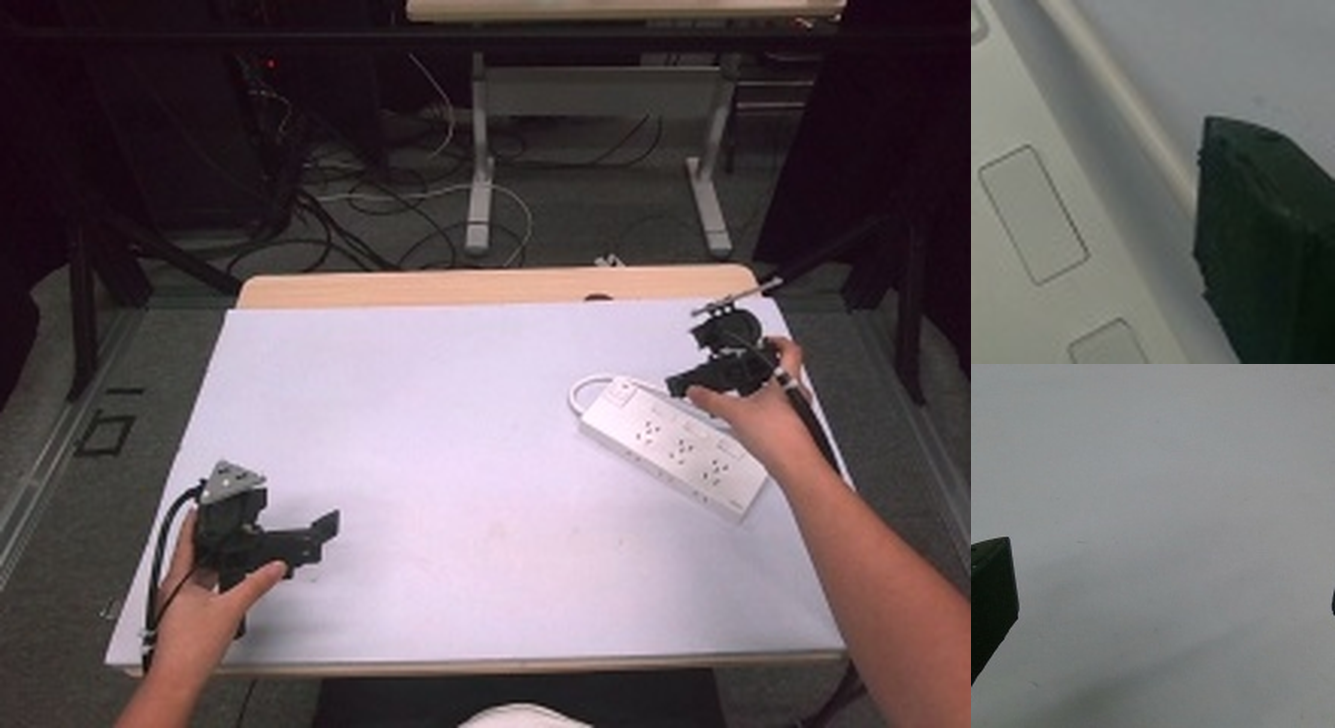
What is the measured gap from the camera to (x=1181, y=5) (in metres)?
0.216

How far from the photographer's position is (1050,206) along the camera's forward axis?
0.567 feet

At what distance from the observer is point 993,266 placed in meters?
0.168

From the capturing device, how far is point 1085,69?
20.7 cm

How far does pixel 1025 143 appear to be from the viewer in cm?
17.6

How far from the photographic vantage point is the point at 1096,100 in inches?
8.10

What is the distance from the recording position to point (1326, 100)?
217 mm

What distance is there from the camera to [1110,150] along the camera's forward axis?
0.667ft

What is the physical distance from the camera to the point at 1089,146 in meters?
0.203
